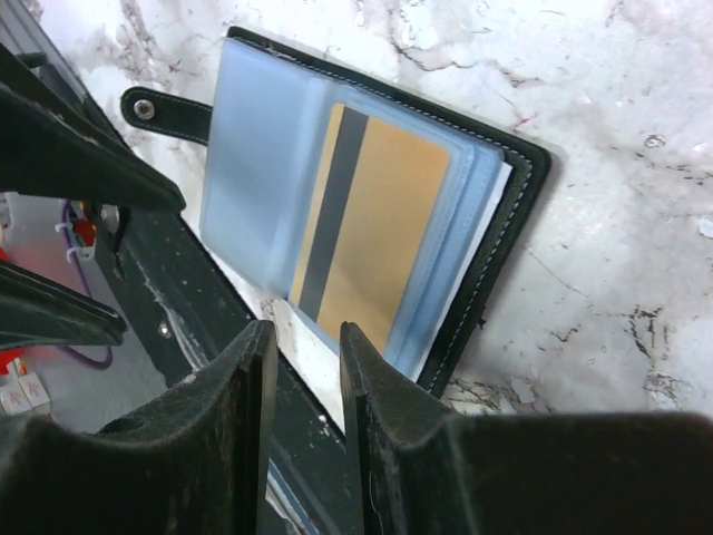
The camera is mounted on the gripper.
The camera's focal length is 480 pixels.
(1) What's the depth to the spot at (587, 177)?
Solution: Roughly 12.9 centimeters.
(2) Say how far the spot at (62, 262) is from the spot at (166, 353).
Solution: Roughly 23.7 centimeters.
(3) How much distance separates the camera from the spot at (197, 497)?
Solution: Roughly 6.0 centimeters.
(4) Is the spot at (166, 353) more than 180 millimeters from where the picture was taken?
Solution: Yes.
